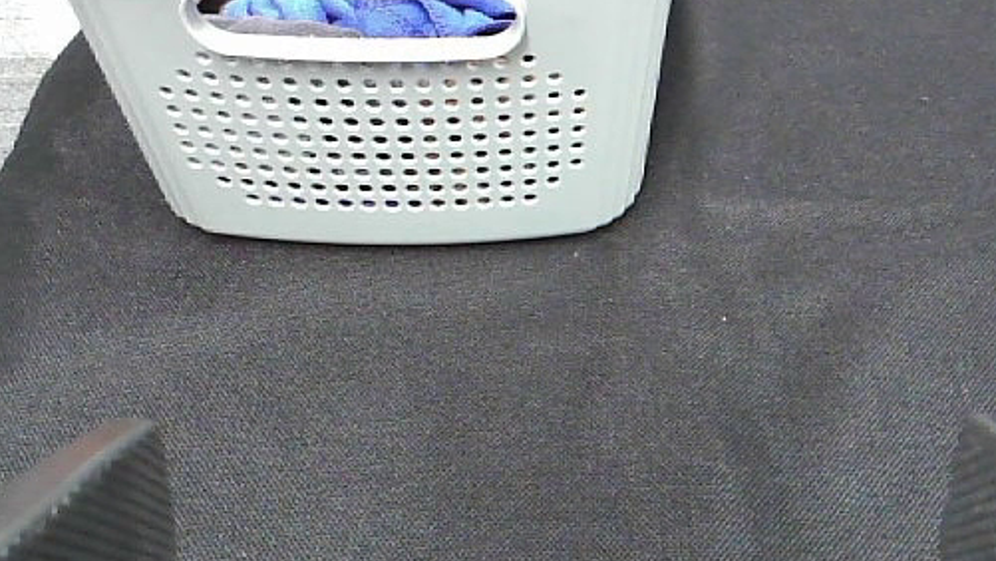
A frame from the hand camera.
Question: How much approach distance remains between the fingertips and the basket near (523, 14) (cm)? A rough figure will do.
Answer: approximately 28 centimetres

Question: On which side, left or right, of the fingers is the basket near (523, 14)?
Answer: left

